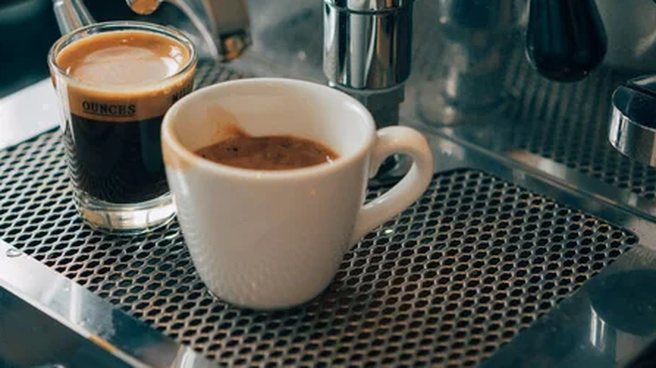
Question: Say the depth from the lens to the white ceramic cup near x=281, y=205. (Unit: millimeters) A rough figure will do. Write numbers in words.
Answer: Five hundred forty-nine millimetres

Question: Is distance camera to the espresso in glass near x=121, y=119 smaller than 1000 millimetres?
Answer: Yes

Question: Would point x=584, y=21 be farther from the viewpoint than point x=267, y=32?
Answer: No

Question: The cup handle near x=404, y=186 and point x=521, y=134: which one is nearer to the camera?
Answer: The cup handle near x=404, y=186

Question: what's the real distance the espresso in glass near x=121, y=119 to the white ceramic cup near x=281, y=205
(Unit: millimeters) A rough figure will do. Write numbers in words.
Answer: Eighty-one millimetres

